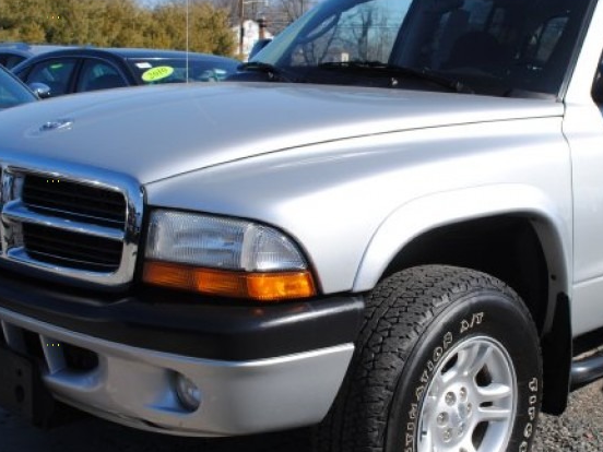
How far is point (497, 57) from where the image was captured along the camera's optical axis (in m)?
3.43

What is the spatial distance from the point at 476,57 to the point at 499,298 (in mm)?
1088

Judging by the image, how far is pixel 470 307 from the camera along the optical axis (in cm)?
269

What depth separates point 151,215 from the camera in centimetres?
246

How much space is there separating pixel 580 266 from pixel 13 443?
2238 mm

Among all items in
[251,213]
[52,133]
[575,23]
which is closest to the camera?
[251,213]

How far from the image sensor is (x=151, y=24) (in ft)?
104

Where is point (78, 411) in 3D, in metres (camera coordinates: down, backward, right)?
(0.55, -2.87, -0.65)

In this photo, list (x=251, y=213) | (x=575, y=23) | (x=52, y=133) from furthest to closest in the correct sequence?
(x=575, y=23) → (x=52, y=133) → (x=251, y=213)

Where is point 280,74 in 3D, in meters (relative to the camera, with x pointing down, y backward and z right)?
(-0.61, -3.81, -0.08)

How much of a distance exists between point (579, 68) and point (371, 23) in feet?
3.18

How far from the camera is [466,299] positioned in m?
2.68

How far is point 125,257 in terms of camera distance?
2.51 m

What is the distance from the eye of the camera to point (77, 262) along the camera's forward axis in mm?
2660

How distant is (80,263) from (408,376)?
3.10ft

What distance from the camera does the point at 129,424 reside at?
2663mm

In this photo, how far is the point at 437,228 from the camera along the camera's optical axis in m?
2.70

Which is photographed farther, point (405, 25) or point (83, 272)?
point (405, 25)

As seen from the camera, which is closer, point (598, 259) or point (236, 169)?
point (236, 169)

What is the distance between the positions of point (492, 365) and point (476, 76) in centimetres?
108

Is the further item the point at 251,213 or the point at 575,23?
the point at 575,23

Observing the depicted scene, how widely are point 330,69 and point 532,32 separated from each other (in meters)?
0.80

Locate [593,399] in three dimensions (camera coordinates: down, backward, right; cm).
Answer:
(79, -422, 133)
